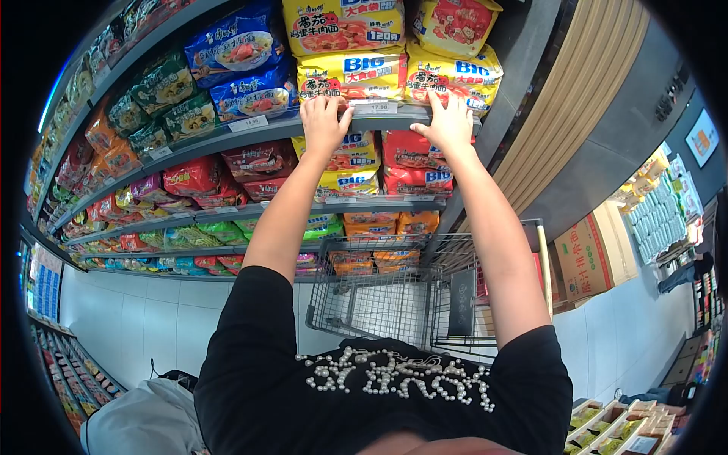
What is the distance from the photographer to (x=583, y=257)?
0.795 m

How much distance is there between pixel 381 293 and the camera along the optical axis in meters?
1.174

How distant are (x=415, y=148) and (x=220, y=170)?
2.014 ft

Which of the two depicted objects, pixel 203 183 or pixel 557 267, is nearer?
pixel 203 183

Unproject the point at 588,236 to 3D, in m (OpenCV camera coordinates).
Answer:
(1.002, -0.036, 0.754)

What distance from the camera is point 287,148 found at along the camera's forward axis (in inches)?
23.45

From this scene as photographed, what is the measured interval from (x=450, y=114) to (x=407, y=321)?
3.103 feet

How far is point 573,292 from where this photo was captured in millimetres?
858

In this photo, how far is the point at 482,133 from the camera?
1.691ft

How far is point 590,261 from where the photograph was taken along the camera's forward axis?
739mm

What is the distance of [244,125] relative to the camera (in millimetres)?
420

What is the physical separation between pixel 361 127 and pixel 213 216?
735 millimetres

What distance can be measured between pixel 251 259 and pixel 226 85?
1.170ft

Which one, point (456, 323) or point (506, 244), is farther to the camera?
point (456, 323)

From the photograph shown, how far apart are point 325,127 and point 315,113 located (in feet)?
0.130

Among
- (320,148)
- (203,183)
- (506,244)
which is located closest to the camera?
(506,244)

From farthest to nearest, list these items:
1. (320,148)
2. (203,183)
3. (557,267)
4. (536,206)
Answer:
(557,267) → (536,206) → (203,183) → (320,148)

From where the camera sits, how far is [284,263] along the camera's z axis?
11.83 inches

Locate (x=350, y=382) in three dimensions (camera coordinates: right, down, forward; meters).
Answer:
(-0.028, 0.152, 0.223)

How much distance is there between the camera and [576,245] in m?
0.845

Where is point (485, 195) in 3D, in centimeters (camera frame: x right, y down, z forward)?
(16.8, -7.4, 32.3)

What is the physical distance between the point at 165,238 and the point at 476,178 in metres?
1.524
